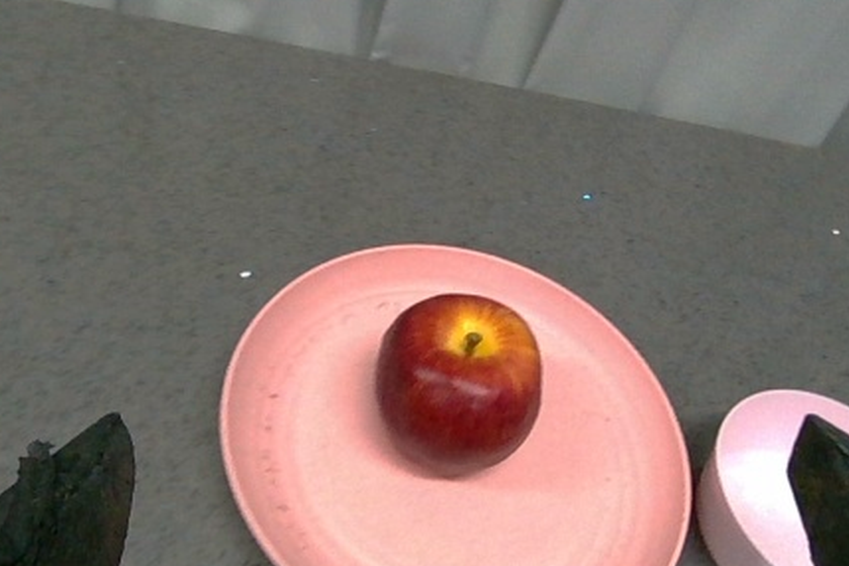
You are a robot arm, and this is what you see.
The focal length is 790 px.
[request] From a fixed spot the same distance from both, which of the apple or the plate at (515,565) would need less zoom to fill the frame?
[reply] the plate
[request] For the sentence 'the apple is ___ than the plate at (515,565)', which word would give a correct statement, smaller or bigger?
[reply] smaller
